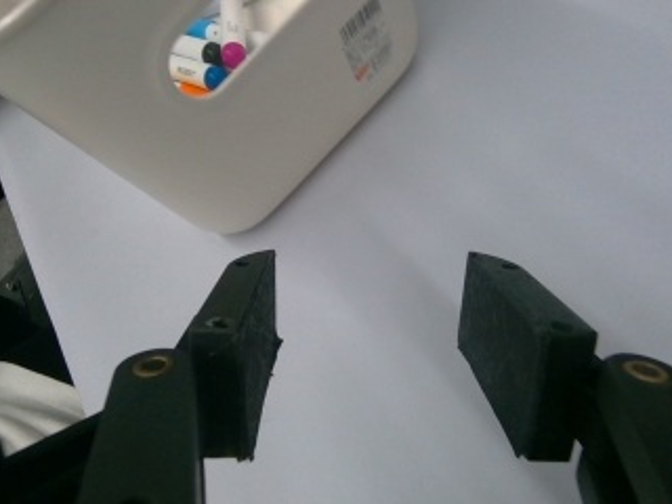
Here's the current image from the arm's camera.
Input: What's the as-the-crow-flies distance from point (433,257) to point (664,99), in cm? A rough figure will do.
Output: Around 12 centimetres.
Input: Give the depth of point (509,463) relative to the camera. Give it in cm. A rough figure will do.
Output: Its depth is about 17 centimetres.
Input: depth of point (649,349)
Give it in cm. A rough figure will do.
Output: Point (649,349) sits about 17 centimetres away.
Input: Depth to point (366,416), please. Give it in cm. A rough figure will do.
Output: Looks like 19 centimetres.
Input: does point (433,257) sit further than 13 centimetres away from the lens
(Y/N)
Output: Y.
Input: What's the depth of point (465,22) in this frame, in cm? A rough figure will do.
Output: Around 26 centimetres.
